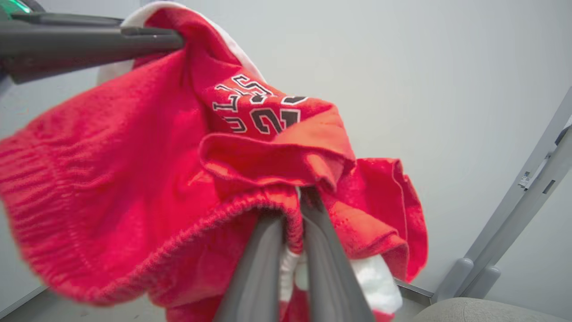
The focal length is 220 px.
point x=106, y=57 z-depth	4.2 in.
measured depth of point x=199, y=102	5.7 in.
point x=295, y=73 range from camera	22.1 in.
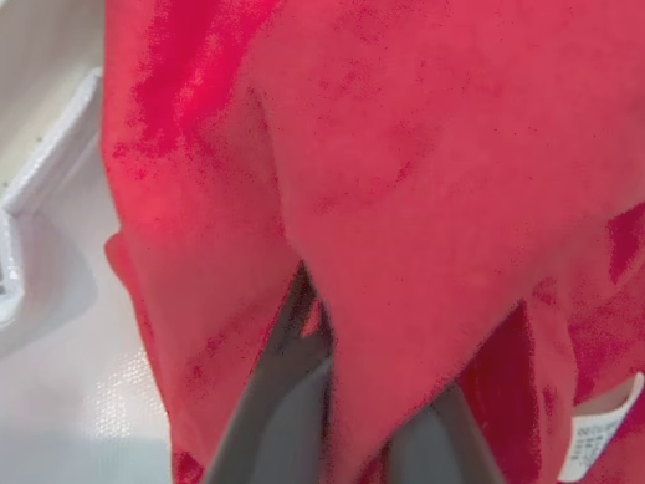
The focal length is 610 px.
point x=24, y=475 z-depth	6.7 in.
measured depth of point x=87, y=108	5.3 in.
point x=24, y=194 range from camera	5.4 in.
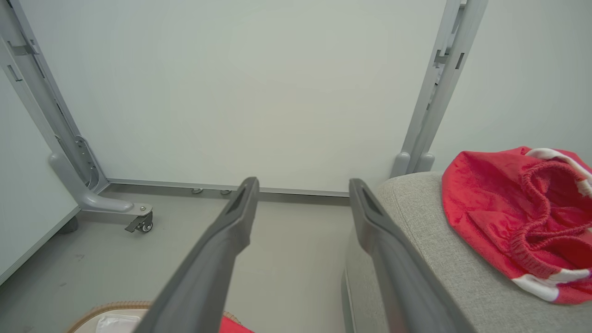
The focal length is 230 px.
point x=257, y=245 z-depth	25.5 in.
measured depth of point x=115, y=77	22.2 in.
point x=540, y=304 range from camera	7.3 in.
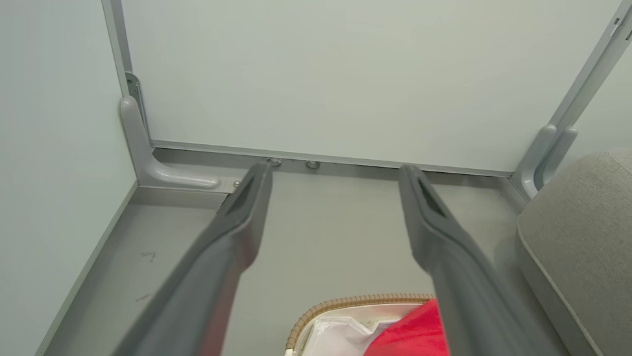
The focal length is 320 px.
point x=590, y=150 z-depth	31.8 in.
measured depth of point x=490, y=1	22.1 in.
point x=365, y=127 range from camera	28.7 in.
